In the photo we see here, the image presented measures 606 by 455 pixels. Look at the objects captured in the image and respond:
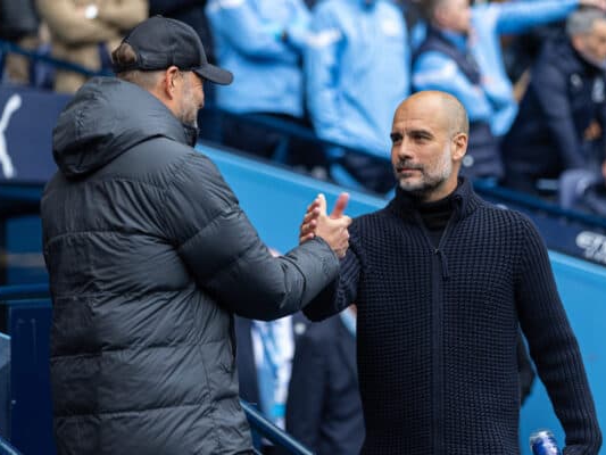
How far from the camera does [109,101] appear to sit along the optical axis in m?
6.55

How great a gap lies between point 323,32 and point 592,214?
2.27 meters

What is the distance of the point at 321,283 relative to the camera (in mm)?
7098

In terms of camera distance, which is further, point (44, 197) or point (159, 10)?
point (159, 10)

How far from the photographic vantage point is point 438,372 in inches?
306

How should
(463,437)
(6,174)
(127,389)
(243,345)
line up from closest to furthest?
(127,389), (463,437), (243,345), (6,174)

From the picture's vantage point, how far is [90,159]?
21.6 feet

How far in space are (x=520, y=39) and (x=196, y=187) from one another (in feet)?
46.5

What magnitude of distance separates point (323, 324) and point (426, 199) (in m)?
4.30

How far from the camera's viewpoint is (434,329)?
7827 millimetres

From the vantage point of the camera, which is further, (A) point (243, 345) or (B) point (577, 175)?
(B) point (577, 175)

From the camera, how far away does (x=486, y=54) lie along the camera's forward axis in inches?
729

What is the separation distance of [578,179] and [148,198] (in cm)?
1060

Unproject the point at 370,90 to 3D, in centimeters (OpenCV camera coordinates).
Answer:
(46, -93, 1626)

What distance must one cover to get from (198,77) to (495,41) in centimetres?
1197

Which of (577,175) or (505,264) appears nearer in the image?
(505,264)

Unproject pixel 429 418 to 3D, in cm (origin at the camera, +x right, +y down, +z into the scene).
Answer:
(41, 61, 770)

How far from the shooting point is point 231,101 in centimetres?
1595

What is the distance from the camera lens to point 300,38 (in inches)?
633

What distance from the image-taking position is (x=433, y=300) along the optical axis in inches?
311

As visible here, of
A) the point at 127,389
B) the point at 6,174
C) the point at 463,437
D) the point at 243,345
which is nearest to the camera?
the point at 127,389

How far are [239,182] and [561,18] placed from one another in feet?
15.1

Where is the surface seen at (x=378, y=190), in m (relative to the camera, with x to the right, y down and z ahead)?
(0.51, -0.25, 16.41)
